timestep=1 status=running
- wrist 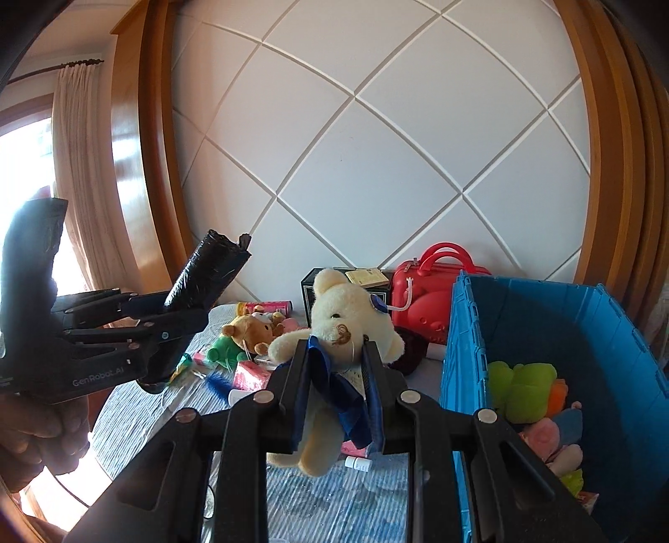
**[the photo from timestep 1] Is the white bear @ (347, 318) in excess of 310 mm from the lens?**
no

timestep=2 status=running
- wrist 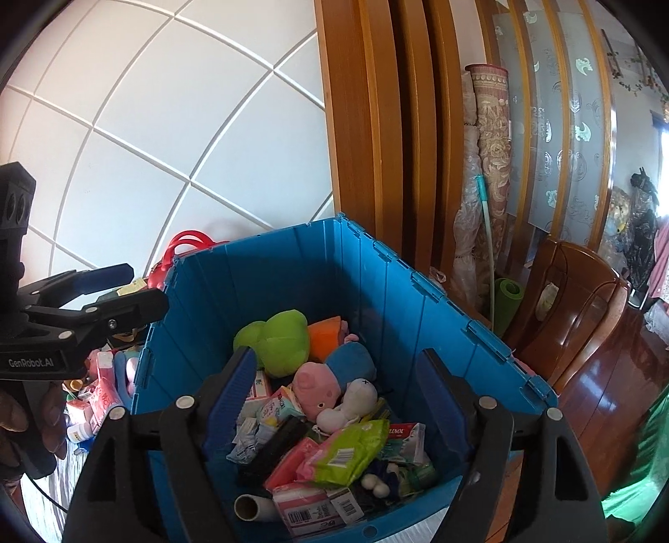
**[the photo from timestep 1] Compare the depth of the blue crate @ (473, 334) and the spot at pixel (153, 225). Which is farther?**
the spot at pixel (153, 225)

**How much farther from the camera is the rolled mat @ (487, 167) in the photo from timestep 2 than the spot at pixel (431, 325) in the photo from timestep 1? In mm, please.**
184 mm

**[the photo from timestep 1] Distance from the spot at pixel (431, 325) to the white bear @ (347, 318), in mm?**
approx. 607 mm

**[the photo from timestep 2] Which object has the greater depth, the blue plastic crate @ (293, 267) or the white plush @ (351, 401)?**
the blue plastic crate

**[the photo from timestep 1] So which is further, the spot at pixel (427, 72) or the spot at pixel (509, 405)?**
the spot at pixel (427, 72)

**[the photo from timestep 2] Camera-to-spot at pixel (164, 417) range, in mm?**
approx. 65 mm

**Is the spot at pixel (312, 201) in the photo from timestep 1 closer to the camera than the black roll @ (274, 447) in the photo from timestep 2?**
no

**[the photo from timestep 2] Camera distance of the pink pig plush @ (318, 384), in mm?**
approx. 447 mm

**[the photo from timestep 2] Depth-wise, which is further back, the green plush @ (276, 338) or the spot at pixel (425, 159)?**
the spot at pixel (425, 159)

